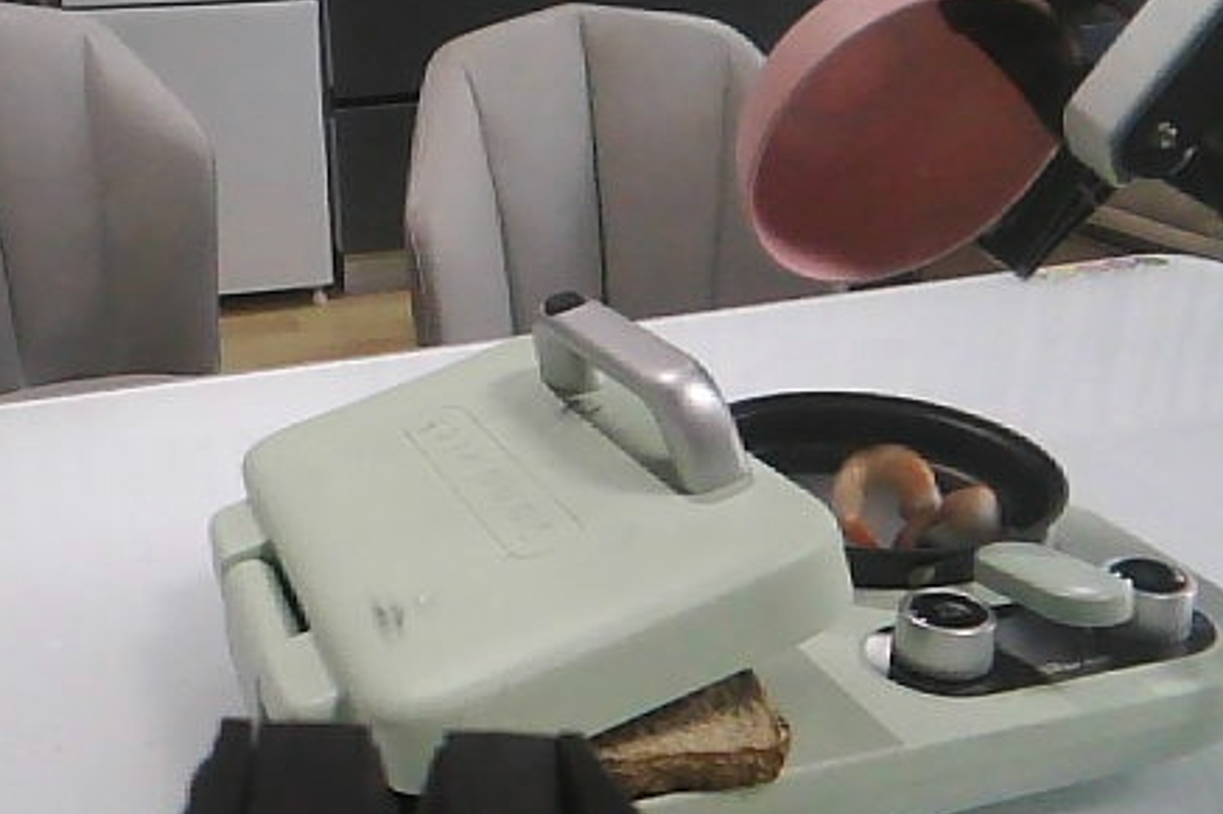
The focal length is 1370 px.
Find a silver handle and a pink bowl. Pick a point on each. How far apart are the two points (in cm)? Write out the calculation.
Silver handle: at (583, 337), depth: about 50.9 cm
Pink bowl: at (888, 141), depth: about 51.0 cm
Offset across the image: about 13.3 cm
Depth offset = 51.0 - 50.9 = 0.1 cm
Straight-line distance = sqrt(offset across the image^2 + depth offset^2) = sqrt(13.3^2 + 0.1^2) = 13.3 cm
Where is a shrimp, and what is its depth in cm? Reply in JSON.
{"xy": [888, 465], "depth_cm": 58.8}
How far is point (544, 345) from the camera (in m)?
0.551
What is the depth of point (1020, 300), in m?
1.038
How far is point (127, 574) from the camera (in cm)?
69.7
